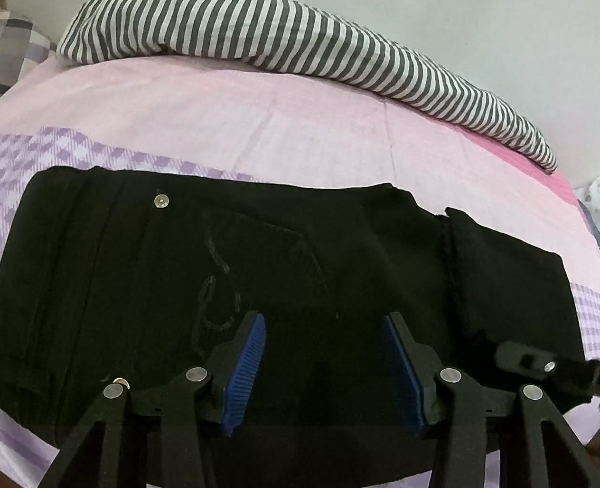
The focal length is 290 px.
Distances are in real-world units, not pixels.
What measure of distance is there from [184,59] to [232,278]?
33.0 centimetres

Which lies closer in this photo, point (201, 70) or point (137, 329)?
point (137, 329)

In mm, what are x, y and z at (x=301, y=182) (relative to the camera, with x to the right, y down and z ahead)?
(1, -55, 261)

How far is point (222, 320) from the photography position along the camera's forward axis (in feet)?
0.516

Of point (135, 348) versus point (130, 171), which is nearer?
point (135, 348)

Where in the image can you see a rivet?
[160, 201]

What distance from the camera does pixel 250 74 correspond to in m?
0.337

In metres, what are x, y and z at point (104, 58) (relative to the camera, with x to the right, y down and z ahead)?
(-0.291, -0.266, 0.290)

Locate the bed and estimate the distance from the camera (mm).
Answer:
[273,125], 294 mm

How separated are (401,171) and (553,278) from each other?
226 mm

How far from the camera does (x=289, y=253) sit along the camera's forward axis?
19.4cm

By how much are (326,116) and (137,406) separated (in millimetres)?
340

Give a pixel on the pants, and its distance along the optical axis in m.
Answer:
(169, 282), 0.158 m

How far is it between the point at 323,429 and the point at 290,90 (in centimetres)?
36.1

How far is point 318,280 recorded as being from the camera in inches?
7.48

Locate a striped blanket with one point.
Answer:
(302, 34)

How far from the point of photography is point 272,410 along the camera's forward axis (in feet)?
0.467

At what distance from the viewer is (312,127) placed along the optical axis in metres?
0.310

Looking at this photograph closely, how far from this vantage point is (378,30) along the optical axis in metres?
0.435

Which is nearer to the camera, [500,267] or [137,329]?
[137,329]

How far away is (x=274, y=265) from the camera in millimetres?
186
